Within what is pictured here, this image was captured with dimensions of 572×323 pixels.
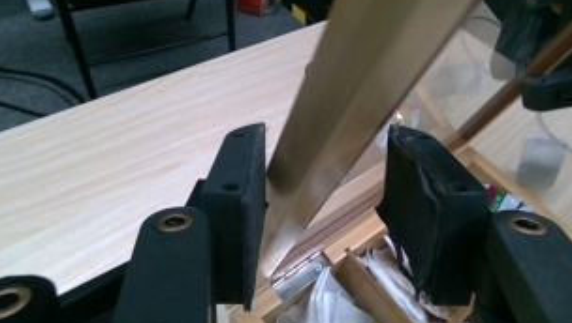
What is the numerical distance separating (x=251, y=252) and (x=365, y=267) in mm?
186

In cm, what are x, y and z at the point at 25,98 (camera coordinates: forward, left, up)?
(121.3, 77.4, 18.8)

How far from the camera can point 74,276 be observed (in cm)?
30.1

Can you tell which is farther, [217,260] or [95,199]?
[95,199]

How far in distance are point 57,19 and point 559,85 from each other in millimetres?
1626

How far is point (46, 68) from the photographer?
50.85 inches

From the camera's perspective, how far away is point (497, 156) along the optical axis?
0.424m

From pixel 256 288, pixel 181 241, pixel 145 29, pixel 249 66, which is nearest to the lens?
pixel 181 241

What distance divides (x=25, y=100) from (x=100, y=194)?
1084 mm

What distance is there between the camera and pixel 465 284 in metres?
0.080

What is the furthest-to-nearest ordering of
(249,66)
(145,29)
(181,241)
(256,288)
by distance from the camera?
(145,29), (249,66), (256,288), (181,241)

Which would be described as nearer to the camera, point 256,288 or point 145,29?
point 256,288

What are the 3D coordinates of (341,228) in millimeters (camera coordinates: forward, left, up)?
(262, -36, -42)

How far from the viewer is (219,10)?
1603 mm

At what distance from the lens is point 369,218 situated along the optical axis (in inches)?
10.79

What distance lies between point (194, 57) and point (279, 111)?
1.079m

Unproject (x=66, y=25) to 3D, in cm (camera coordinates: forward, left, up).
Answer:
(98.2, 53.3, 33.3)

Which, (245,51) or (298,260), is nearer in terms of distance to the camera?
(298,260)

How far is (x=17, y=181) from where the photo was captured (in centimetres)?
34.3

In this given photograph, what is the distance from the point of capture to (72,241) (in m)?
0.317

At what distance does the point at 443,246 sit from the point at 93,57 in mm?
1482

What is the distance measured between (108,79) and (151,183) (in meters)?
1.071

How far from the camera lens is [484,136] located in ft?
1.445
